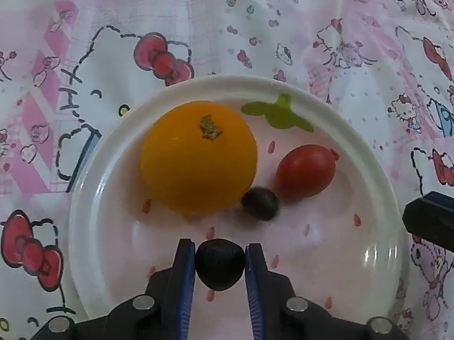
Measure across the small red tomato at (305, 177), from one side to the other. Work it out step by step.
Actual size ≈ 3.2 cm
Edges: (298, 147), (310, 196)
Size in pixels = √((310 - 298)² + (196 - 147)²) = 50 px
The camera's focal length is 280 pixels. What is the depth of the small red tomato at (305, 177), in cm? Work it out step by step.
Distance = focal length × actual size / size in pixels = 280 × 3.2 / 50 = 17.9 cm
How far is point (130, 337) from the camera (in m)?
0.063
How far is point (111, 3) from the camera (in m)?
0.195
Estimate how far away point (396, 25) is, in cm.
24.4
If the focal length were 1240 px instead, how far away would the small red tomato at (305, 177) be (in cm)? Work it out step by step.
Distance = focal length × actual size / size in pixels = 1240 × 3.2 / 50 = 79.4 cm
